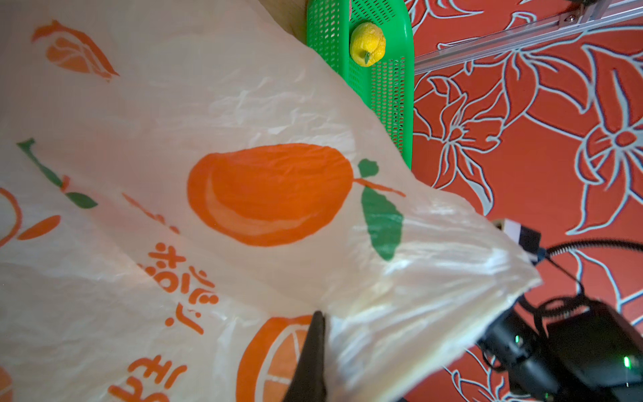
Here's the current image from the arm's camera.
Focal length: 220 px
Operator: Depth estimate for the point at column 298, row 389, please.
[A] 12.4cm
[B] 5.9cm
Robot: [B] 5.9cm
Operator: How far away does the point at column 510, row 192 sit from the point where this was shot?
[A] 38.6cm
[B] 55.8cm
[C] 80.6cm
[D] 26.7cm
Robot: [B] 55.8cm
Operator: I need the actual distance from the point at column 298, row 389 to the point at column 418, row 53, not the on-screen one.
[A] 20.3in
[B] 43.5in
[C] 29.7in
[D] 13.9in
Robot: [C] 29.7in
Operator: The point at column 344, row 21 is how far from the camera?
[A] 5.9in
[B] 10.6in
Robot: [B] 10.6in
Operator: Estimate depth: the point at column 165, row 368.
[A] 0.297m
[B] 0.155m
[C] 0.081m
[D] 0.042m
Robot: [B] 0.155m
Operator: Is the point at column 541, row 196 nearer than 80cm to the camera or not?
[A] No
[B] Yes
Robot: [B] Yes
